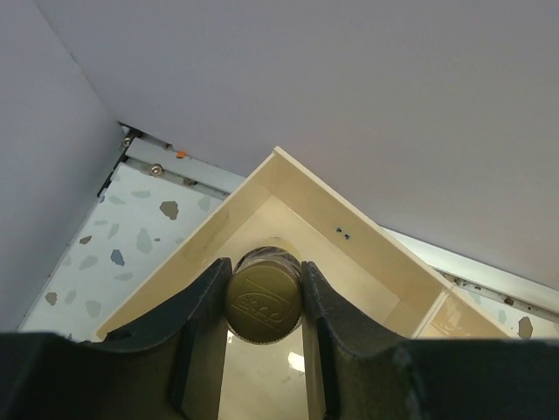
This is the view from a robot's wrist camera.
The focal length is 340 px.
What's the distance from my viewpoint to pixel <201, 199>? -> 30.6 cm.
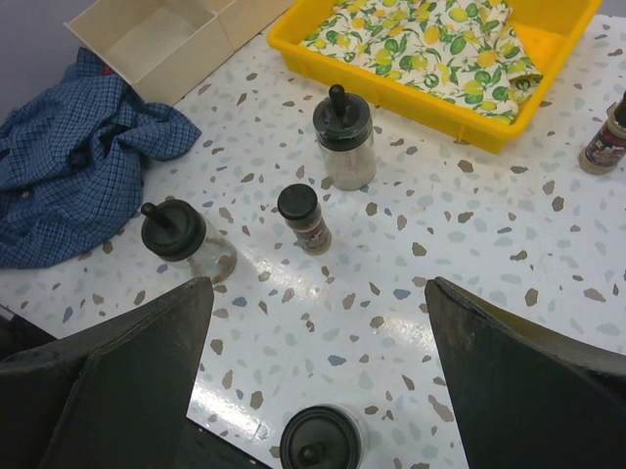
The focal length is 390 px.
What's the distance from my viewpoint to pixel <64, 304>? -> 50.5 cm.
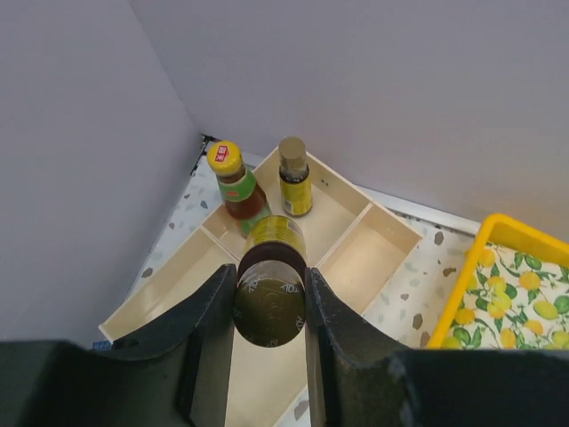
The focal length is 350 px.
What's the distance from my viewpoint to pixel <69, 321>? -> 42.5 cm.
